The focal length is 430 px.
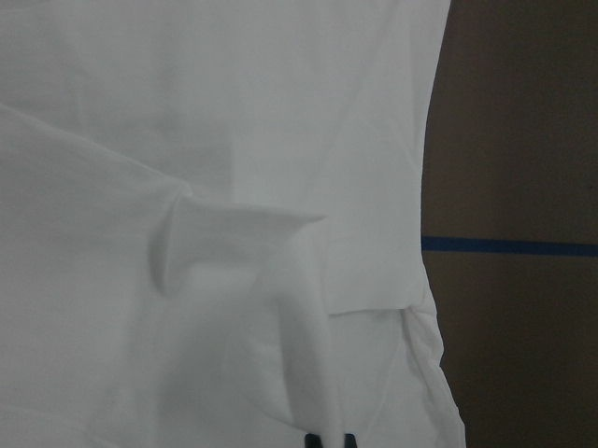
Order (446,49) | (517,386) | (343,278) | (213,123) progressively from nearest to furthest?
(213,123) < (343,278) < (446,49) < (517,386)

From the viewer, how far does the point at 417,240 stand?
0.968 ft

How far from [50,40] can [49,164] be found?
0.062m

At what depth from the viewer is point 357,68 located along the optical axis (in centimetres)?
28.0

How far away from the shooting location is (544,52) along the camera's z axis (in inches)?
13.46

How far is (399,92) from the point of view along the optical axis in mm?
293

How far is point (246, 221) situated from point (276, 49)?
0.347 feet

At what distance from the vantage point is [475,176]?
1.046 ft

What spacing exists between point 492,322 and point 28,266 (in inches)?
12.06

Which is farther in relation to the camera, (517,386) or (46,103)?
(517,386)

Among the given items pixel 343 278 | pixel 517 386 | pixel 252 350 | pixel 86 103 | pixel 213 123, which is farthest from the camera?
pixel 517 386

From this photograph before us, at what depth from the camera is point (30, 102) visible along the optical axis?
0.700ft

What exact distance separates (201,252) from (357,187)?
4.22 inches

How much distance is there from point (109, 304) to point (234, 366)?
0.243ft

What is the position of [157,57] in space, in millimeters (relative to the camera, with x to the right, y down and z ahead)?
(-77, -92, 235)

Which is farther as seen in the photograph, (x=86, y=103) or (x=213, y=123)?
(x=213, y=123)

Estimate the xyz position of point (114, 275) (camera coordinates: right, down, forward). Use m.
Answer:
(-0.097, 0.026, 0.227)

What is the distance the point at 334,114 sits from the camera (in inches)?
10.77

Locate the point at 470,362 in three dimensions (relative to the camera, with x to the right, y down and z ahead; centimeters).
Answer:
(12.6, 10.1, 32.1)

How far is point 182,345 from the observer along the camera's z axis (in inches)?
9.24

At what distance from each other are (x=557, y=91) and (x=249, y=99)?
0.257 m

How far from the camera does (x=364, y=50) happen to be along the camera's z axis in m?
0.282
